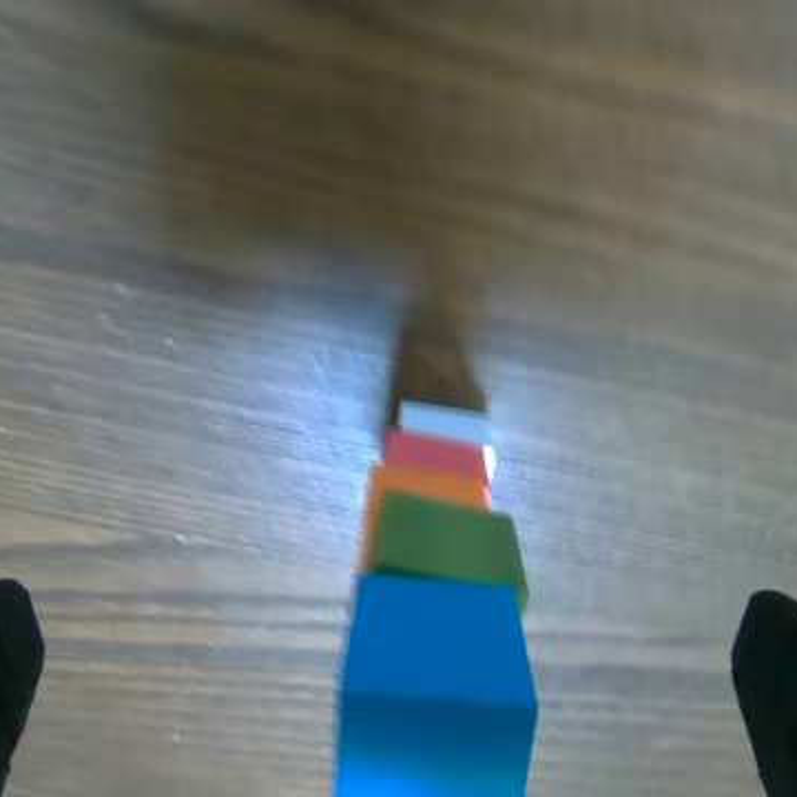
The Euclidean distance from the gripper fingertips to the white cube near (446, 419) is 11.5 cm.
